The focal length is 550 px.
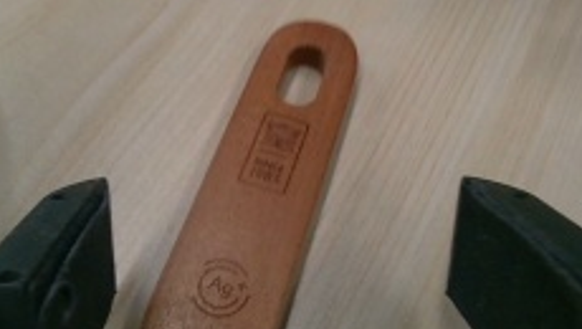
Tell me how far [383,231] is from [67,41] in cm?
9.8

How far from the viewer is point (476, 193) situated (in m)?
0.093

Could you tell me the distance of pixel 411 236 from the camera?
0.418 feet

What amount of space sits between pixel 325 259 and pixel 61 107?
0.076m

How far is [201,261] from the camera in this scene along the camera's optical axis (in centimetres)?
11.1

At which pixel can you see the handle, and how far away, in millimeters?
(259,229), 116 millimeters

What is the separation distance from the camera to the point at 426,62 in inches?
6.11

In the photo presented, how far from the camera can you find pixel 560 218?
0.085 meters

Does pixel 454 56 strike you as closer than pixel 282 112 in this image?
No

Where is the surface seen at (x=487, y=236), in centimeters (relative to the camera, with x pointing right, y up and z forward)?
(3.0, -1.1, 8.9)

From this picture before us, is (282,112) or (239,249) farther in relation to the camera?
(282,112)

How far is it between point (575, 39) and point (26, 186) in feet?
0.503

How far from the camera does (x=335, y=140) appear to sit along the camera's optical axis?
5.21 inches

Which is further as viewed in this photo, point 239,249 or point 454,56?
point 454,56

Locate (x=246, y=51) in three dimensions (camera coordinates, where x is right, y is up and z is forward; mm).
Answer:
(-13, 31, 151)

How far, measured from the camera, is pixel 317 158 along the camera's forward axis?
12.8 cm

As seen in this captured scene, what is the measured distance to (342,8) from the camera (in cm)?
16.3

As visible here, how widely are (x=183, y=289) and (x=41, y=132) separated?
0.057 m
